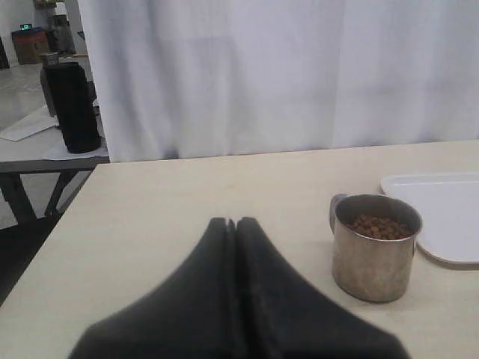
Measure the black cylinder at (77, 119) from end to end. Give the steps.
Real size ≈ 18.5 cm
Endpoints: (60, 63), (88, 151)
Size in the image = √((88 - 60)² + (151 - 63)²) = 92 px
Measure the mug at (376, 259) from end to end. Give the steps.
Real size ≈ 10.8 cm
Endpoints: (376, 194), (376, 302)
Size in the image = 302 - 194 = 108 px
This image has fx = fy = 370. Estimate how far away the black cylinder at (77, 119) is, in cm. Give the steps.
Distance = focal length × real size / size in the image = 370 × 18.5 / 92 = 74.4 cm
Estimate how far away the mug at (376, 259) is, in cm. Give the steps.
Distance = focal length × real size / size in the image = 370 × 10.8 / 108 = 37.0 cm
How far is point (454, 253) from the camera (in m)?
0.425
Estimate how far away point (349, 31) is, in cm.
60.4
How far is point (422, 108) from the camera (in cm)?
67.6
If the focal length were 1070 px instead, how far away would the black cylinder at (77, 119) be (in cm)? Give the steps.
Distance = focal length × real size / size in the image = 1070 × 18.5 / 92 = 215.2 cm
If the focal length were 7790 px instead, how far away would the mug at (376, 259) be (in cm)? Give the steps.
Distance = focal length × real size / size in the image = 7790 × 10.8 / 108 = 779.0 cm
